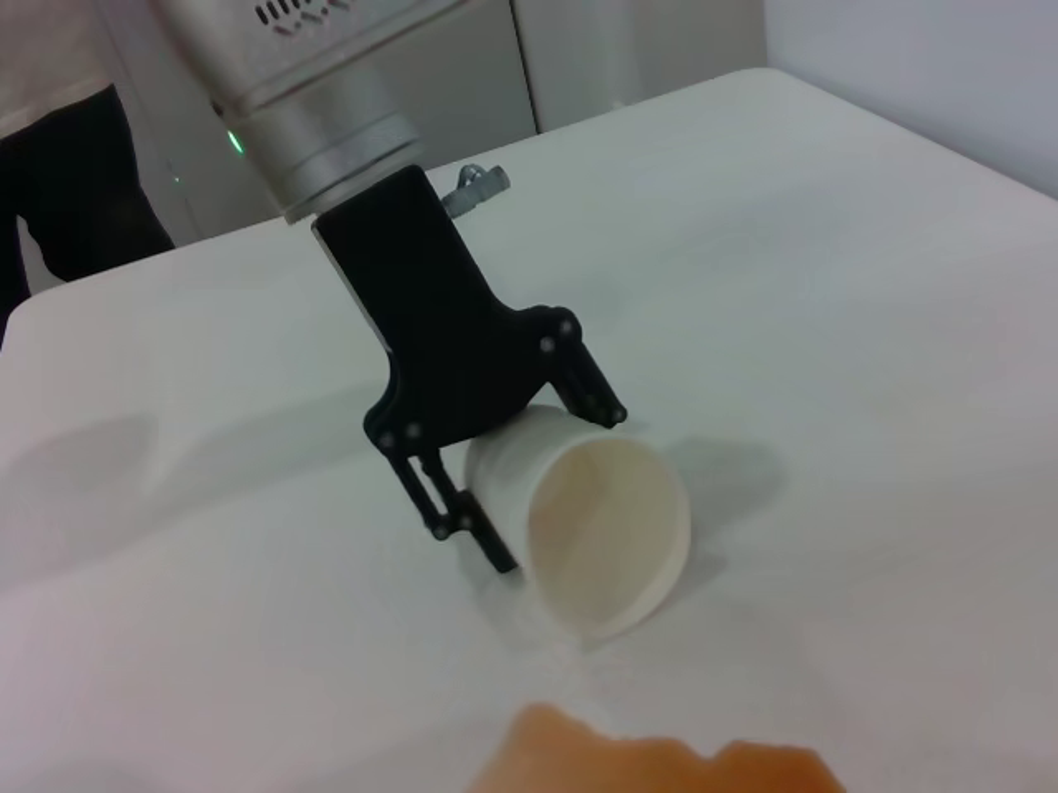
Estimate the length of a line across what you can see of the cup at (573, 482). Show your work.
Physical size ≈ 9.2 cm
Edge pixels: (527, 408), (654, 611)
Apparent size = √((654 - 527)² + (611 - 408)²) = 239 px
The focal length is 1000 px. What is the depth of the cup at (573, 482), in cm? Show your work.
Depth = focal length · physical size / apparent size = 1000 · 9.2 / 239 = 38.5 cm
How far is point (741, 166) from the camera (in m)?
0.680
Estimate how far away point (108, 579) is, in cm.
45.3
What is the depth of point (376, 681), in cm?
38.0
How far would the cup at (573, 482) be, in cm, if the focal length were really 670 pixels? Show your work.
Depth = focal length · physical size / apparent size = 670 · 9.2 / 239 = 25.8 cm
